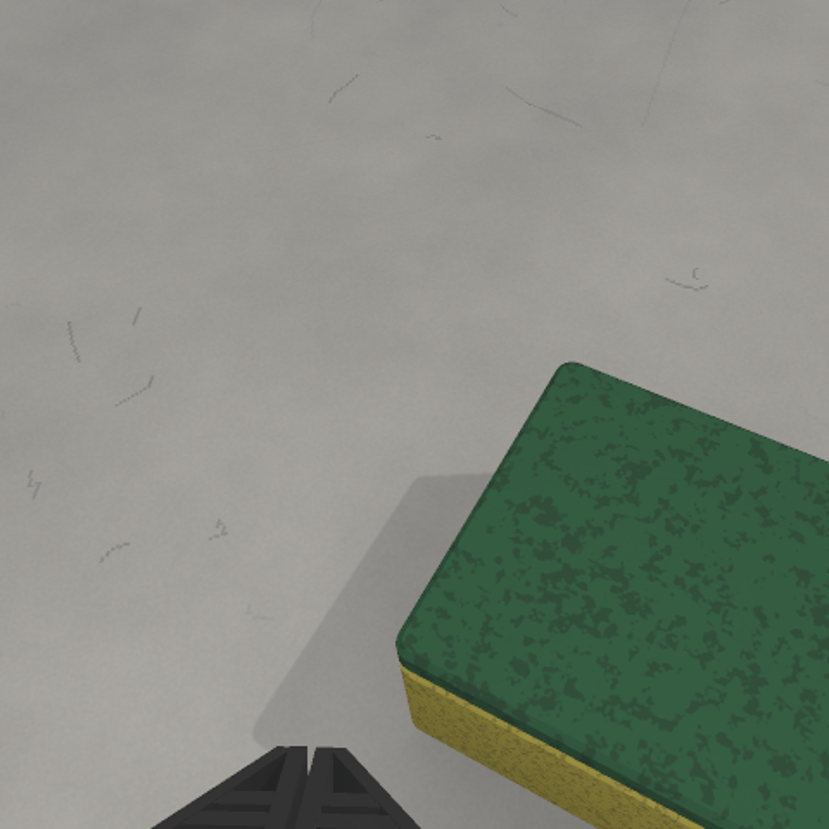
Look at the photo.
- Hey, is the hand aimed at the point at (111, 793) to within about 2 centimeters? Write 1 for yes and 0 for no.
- 0
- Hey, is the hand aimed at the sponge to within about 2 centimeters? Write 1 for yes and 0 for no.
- 0
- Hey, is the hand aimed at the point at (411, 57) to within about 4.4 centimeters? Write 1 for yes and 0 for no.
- 0
